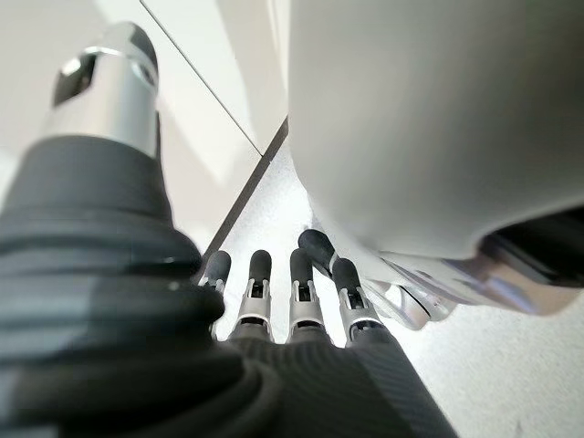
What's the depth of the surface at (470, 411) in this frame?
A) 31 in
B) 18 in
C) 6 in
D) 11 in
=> B
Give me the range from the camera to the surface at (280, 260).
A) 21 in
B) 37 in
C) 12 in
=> A
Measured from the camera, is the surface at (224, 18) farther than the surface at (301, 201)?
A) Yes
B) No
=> B
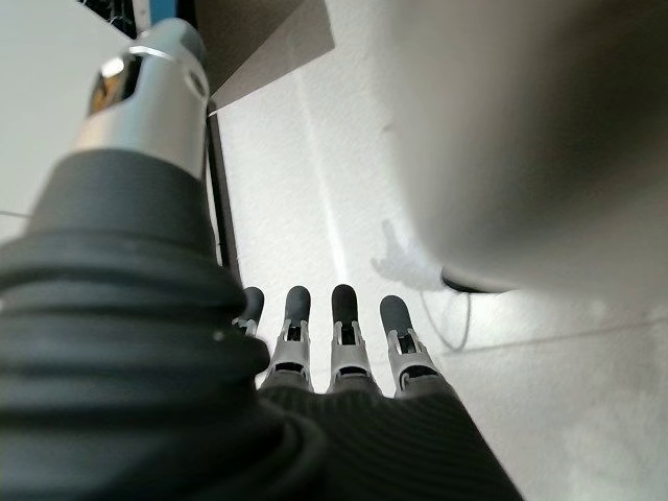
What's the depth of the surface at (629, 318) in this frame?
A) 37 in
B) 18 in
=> B
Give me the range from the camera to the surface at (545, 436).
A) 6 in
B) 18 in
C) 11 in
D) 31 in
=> B
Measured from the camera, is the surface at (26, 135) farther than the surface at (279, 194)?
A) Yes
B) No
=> B
